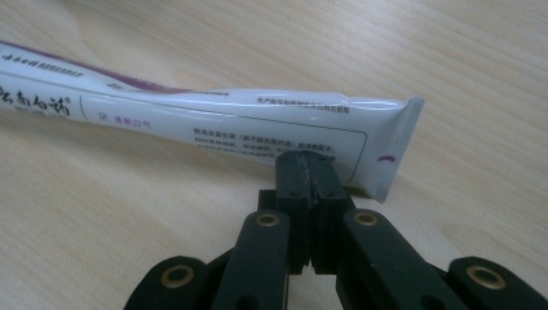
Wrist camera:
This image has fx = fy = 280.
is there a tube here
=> Yes.
